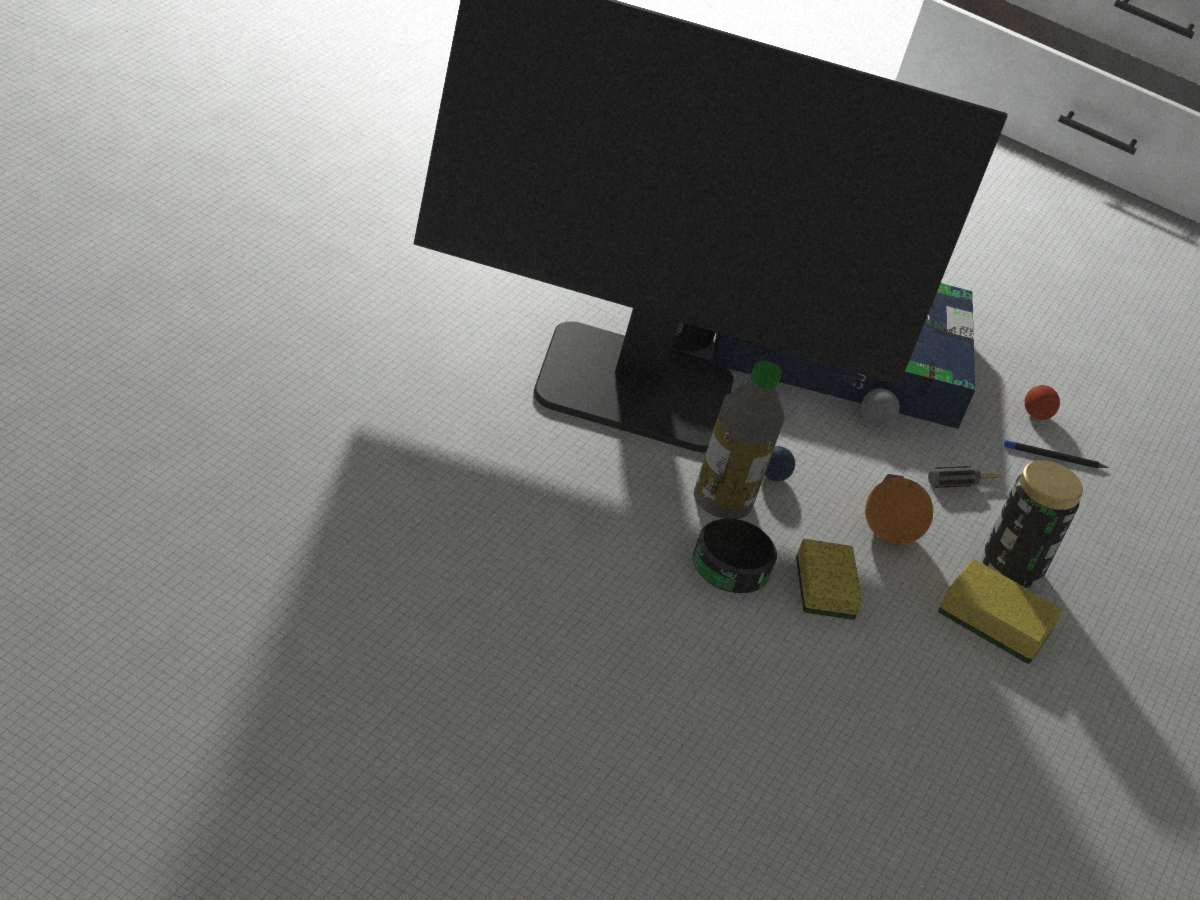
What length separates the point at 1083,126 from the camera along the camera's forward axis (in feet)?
9.359

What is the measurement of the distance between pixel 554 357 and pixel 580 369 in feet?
0.112

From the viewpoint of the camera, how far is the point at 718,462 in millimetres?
2103

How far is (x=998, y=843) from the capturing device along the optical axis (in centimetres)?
186.3

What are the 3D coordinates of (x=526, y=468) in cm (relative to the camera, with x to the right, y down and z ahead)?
(-8.0, 2.0, 213.2)

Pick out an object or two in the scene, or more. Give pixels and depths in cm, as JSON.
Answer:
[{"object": "ball", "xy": [1042, 402], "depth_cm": 238.7}, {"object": "pencil", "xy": [1053, 454], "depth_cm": 235.6}]

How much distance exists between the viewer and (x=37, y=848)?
5.326 feet

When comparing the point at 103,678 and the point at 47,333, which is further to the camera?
the point at 47,333

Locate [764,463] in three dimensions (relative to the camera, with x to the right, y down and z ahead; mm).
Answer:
(176, 14, 2103)

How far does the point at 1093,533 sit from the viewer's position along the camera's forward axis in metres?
2.265

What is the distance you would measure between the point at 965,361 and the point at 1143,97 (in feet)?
2.281

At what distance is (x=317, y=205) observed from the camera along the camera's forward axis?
2.429 metres

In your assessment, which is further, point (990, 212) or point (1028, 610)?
point (990, 212)

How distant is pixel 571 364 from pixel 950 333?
483mm

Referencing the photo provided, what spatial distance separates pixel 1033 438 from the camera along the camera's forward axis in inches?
93.85

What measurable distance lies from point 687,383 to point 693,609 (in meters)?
0.369

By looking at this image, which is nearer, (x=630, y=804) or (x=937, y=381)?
(x=630, y=804)

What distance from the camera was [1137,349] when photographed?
2591mm
